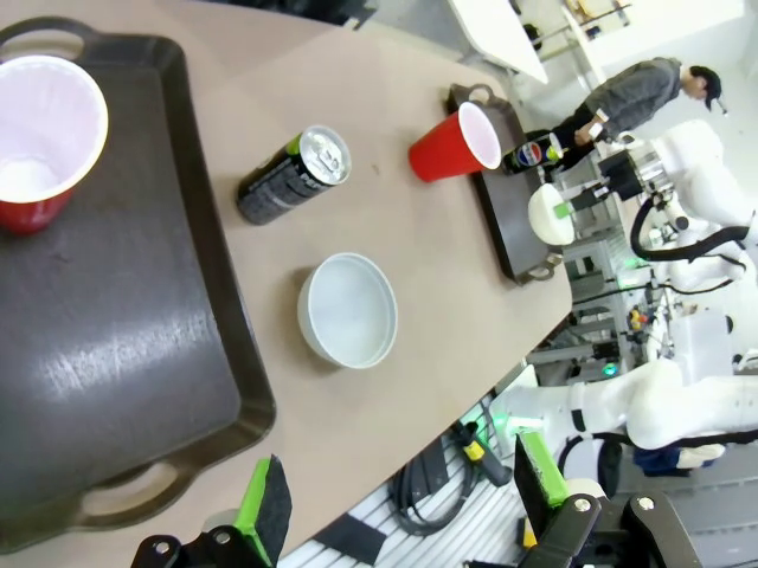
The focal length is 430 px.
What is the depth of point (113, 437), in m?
0.281
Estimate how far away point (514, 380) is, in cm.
94.9
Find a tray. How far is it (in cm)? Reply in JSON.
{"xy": [133, 375], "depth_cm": 30.6}
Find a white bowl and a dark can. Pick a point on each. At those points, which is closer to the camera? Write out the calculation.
White bowl: at (346, 304), depth ≈ 46.1 cm
Dark can: at (314, 162), depth ≈ 32.7 cm
Depths: 32.7 < 46.1
Closer to the camera: dark can
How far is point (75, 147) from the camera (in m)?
0.239
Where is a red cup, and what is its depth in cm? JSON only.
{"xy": [462, 147], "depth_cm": 53.2}
